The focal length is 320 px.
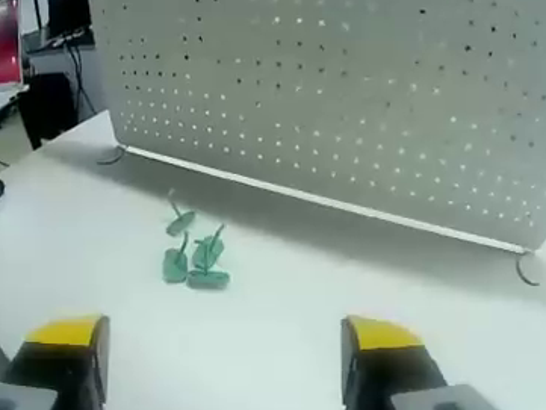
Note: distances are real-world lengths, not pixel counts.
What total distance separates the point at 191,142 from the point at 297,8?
254 mm

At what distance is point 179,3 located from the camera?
32.7cm

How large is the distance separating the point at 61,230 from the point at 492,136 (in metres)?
0.545

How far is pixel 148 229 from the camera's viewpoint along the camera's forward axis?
0.381m

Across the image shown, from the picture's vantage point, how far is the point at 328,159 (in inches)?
15.24

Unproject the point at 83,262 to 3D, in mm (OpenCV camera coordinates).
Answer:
(-219, 74, 328)

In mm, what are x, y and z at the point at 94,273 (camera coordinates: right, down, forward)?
(-198, 83, 319)

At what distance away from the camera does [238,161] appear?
1.458 ft

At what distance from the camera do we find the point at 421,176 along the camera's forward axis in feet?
1.145

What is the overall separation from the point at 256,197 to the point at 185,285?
6.60 inches

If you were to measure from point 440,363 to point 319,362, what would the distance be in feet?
0.393

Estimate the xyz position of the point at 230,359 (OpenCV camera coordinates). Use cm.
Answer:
(-3.2, 13.7, 25.8)

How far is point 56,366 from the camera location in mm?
65

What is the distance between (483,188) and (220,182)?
0.360 m

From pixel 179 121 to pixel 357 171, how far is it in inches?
10.29

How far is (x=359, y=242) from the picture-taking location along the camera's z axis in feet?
1.231

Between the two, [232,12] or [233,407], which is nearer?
[233,407]

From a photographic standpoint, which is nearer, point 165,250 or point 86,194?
point 165,250

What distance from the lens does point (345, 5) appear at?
0.270 metres

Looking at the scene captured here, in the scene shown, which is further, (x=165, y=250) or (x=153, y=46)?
(x=153, y=46)

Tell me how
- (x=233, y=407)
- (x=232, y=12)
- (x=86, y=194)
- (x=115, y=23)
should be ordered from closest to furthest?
(x=233, y=407) < (x=232, y=12) < (x=115, y=23) < (x=86, y=194)

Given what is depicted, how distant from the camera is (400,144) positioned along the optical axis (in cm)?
33.8

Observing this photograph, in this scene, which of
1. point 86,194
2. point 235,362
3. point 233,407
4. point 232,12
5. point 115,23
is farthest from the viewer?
point 86,194
